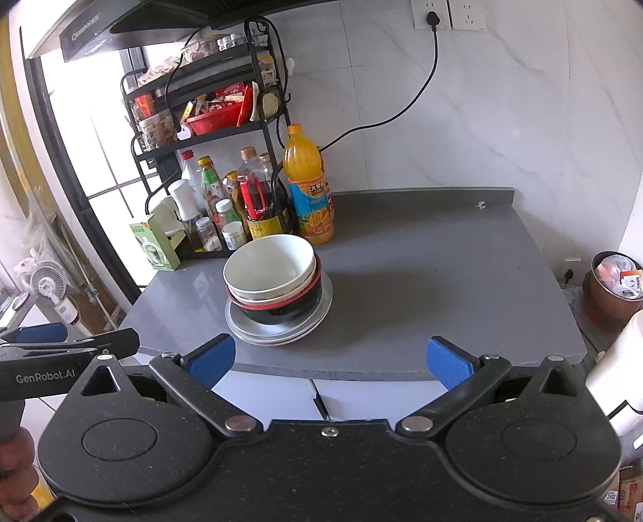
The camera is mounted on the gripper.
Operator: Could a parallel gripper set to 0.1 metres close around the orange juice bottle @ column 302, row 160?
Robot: Yes.
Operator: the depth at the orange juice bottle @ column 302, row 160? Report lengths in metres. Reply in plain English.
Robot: Looking through the camera, the orange juice bottle @ column 302, row 160 is about 0.586 metres away.
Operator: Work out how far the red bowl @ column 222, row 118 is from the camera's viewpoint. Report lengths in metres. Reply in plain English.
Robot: From the lens, the red bowl @ column 222, row 118 is about 0.550 metres away.
